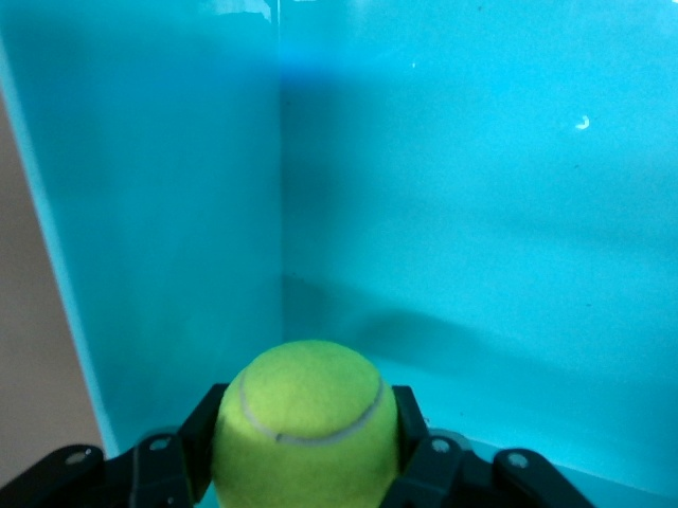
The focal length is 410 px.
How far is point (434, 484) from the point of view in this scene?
9.4 centimetres

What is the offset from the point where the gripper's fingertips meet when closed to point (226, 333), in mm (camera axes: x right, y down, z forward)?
(-36, -28, 3)

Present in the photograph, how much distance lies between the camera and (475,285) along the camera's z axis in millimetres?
176

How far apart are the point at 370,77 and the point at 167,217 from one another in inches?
3.58

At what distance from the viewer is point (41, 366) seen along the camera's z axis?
1.021 ft

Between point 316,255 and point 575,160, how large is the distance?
0.113 m

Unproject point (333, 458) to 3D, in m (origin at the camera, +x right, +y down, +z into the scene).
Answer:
(-0.002, 0.054, 0.109)

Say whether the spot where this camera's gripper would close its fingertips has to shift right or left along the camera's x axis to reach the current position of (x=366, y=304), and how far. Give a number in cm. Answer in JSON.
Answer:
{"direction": "right", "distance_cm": 2.3}

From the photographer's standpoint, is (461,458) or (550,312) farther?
(550,312)

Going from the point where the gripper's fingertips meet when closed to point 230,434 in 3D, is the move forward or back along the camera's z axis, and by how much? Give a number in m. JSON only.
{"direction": "back", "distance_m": 0.048}

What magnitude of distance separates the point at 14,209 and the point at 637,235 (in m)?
0.325

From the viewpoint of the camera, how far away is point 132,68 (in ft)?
0.329

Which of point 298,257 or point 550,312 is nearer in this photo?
point 550,312

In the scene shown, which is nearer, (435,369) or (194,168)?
(194,168)

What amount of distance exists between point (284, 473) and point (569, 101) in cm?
14.7

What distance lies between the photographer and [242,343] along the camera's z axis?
0.179 metres

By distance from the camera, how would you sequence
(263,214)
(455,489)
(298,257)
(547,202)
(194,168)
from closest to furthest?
(455,489), (194,168), (547,202), (263,214), (298,257)

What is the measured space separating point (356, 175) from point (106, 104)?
9.9cm

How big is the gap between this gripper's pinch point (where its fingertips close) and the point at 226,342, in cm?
4.4

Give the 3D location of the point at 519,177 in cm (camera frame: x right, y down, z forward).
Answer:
(6.7, -3.0, 15.3)

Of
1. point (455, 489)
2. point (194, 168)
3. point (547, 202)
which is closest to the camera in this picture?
point (455, 489)

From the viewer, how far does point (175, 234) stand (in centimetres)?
12.8

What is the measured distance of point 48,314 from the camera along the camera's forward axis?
0.281 meters

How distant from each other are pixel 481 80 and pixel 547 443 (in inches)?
6.64

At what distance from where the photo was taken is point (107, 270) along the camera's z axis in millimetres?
108

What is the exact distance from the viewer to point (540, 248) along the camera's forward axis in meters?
0.161

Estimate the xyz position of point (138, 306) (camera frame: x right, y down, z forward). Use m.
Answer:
(-0.060, 0.015, 0.120)
